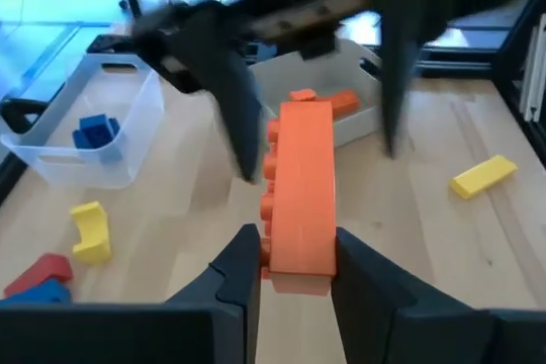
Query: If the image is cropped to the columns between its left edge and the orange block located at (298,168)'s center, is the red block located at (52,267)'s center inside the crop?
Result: Yes.
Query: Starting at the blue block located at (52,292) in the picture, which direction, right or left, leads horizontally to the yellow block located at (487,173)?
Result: Right.
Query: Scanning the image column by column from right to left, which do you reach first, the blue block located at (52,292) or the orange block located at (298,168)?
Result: The orange block.
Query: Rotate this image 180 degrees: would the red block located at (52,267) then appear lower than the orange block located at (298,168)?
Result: No.
